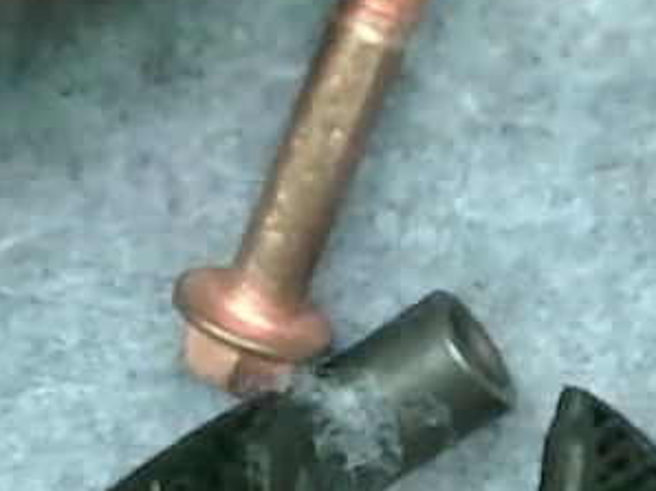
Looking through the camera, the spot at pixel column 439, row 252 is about 12.5 cm away.
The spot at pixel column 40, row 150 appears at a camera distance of 12.3 cm.
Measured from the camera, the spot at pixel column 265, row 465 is 11.0 cm away.
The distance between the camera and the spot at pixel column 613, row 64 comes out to 11.5 cm.
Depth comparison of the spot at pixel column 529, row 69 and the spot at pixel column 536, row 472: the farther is the spot at pixel column 536, row 472.
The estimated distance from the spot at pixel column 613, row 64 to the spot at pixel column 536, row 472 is 5.8 cm.
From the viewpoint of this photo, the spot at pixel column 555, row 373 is 13.1 cm away.
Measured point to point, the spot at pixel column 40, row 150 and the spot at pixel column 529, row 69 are 6.0 cm apart.
